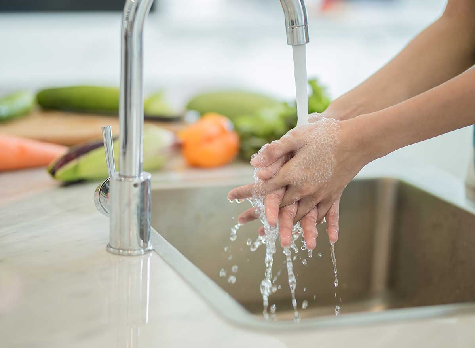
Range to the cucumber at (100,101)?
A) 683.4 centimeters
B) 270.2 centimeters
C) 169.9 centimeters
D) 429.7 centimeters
C) 169.9 centimeters

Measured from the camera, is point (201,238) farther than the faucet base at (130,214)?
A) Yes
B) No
A) Yes

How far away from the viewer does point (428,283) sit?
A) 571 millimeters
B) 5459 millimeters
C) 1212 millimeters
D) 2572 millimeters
C) 1212 millimeters

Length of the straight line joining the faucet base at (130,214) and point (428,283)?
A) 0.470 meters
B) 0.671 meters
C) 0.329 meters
A) 0.470 meters

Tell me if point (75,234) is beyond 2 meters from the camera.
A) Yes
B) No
B) No

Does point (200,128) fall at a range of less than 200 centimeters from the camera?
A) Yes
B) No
A) Yes

